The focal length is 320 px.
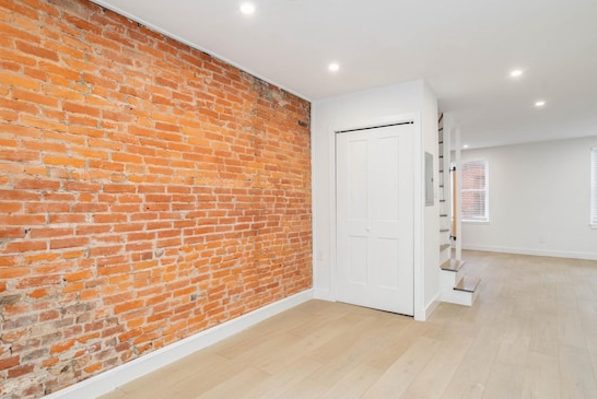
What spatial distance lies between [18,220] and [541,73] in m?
4.67

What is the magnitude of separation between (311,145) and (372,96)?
3.32 ft

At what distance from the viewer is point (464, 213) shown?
27.5 feet

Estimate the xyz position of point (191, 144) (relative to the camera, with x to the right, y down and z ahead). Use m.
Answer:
(-0.93, -0.48, 2.80)

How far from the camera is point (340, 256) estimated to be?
416 centimetres

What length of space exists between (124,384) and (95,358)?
0.31 metres

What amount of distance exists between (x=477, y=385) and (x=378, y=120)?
273 centimetres

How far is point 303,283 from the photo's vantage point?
4.20 meters

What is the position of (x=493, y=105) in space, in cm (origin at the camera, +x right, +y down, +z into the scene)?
(274, -132, 446)

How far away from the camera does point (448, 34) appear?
2571mm

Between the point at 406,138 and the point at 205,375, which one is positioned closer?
the point at 205,375

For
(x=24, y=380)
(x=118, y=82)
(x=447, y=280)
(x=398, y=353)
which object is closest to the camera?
(x=24, y=380)

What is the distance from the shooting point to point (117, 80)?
2312 mm

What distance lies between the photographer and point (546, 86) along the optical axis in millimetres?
3753

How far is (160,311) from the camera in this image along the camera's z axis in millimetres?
2551

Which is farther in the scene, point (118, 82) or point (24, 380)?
point (118, 82)

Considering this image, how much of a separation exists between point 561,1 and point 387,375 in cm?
289

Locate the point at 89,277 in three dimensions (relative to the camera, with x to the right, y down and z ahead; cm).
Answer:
(-138, 51, 214)

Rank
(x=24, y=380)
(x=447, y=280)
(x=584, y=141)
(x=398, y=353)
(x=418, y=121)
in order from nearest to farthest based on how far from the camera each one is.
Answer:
1. (x=24, y=380)
2. (x=398, y=353)
3. (x=418, y=121)
4. (x=447, y=280)
5. (x=584, y=141)

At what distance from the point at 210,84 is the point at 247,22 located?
741 millimetres

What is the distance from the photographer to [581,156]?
6767mm

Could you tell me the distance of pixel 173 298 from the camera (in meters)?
2.64

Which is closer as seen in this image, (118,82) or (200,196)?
(118,82)
